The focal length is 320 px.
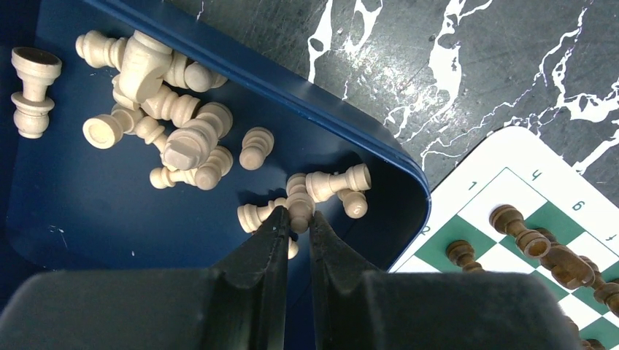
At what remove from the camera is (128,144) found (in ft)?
0.544

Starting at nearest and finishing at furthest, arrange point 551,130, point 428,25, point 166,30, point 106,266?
point 166,30 → point 428,25 → point 551,130 → point 106,266

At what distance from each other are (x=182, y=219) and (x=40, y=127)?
8.3 cm

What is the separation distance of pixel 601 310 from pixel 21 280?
15.01 inches

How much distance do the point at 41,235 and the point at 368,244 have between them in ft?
0.647

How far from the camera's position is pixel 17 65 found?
5.29 inches

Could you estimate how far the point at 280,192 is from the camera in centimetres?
17.9

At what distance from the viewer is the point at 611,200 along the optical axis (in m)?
0.183

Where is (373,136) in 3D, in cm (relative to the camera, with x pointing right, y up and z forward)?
(2.5, 1.5, 11.4)

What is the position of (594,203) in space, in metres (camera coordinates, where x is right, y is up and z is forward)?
(0.170, -0.015, 0.183)

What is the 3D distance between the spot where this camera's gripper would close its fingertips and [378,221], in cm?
4.0

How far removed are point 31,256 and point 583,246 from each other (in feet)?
1.144

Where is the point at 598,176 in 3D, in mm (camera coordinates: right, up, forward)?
(167, 1, 177)

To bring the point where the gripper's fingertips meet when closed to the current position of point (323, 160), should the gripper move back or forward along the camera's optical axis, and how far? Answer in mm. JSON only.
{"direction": "forward", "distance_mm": 20}

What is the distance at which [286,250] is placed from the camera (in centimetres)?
10.0

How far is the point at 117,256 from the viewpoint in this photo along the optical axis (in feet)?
0.653

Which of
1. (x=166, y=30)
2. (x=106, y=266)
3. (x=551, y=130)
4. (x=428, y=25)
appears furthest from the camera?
(x=106, y=266)

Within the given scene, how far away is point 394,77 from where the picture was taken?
0.505ft

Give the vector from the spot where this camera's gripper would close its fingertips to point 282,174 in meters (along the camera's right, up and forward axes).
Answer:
(-0.009, 0.020, 0.024)

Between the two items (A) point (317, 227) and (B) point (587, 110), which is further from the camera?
(B) point (587, 110)

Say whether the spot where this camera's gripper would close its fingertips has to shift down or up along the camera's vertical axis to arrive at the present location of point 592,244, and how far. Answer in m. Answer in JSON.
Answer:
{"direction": "down", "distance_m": 0.024}

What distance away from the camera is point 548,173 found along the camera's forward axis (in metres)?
0.175

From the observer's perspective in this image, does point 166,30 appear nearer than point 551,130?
Yes

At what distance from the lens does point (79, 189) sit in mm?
178

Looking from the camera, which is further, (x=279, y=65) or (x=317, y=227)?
(x=279, y=65)

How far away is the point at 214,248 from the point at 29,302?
170mm
